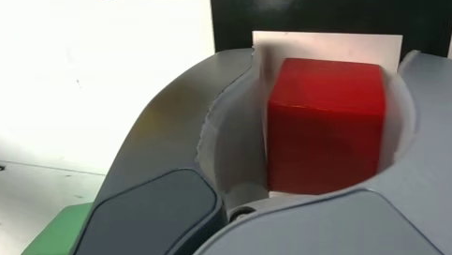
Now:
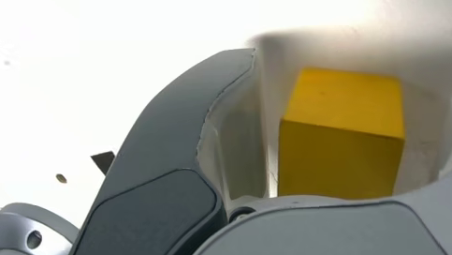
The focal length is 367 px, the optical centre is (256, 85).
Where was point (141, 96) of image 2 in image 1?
out of view
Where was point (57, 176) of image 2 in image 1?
out of view
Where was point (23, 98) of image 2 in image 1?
out of view
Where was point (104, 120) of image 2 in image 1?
out of view
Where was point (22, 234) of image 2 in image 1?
out of view
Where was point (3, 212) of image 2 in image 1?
out of view
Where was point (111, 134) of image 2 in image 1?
out of view
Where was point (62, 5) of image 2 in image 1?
out of view
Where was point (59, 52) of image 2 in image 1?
out of view
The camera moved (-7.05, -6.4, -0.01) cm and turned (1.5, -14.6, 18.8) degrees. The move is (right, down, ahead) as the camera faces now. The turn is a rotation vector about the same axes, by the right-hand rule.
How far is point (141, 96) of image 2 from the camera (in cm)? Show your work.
In image 1: out of view, so can't triangulate
Depth ≈ 19.0 cm
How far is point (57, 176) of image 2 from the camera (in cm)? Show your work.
In image 1: out of view, so can't triangulate
Depth ≈ 25.0 cm
